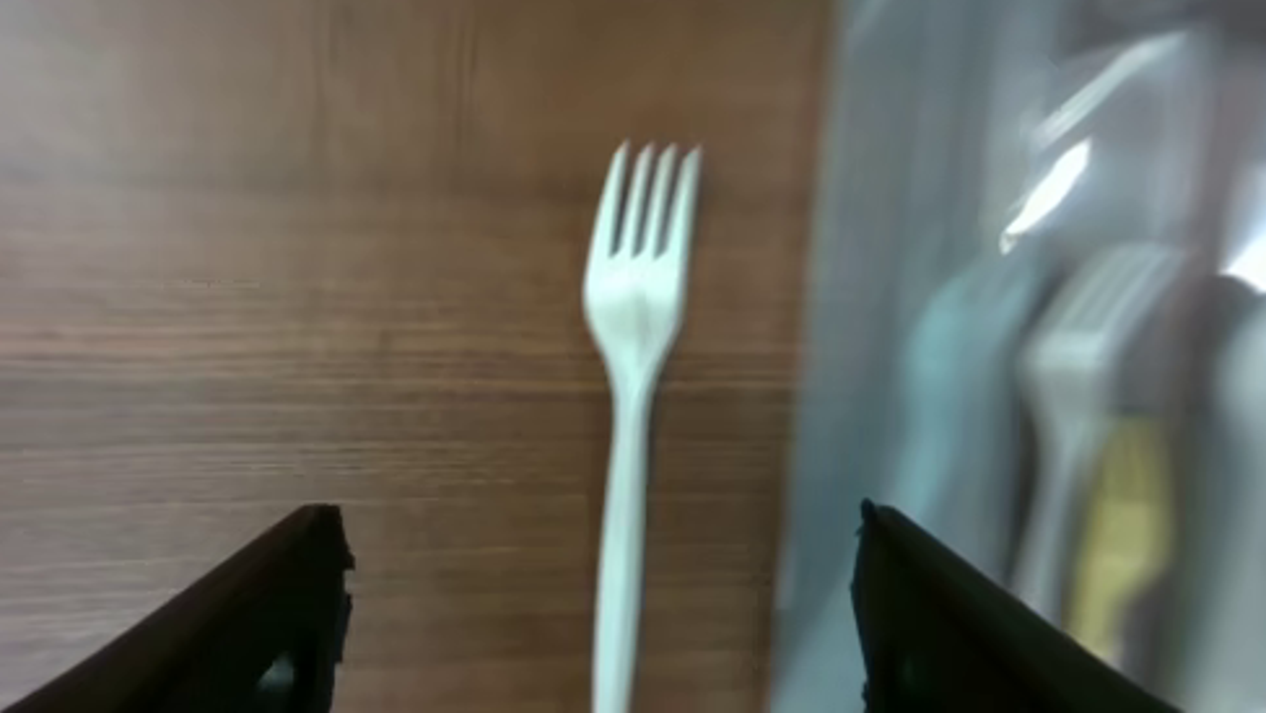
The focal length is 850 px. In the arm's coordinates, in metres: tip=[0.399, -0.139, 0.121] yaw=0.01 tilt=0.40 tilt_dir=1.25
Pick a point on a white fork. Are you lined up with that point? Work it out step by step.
White fork: at (636, 260)
Spot straight below the gripper: (534, 333)
Error right in the picture ≈ 0.027 m
Error up in the picture ≈ 0.021 m
Picture right, in the arm's axes = (cos(yaw), sin(yaw)) = (cos(0.01), sin(0.01)) = (1.000, 0.010)
Picture up, in the arm's axes = (-sin(yaw), cos(yaw)) = (-0.010, 1.000)
Move = error right × picture right + error up × picture up = 0.027 × (1.000, 0.010) + 0.021 × (-0.010, 1.000) = (0.027, 0.021) m
Target = tip + move = (0.399, -0.139) + (0.027, 0.021) = (0.426, -0.118) m
Distance to move = √(0.027² + 0.021²) = 0.034 m
Lined up (within 0.02 m)? 0.034 ≥ 0.02, so no
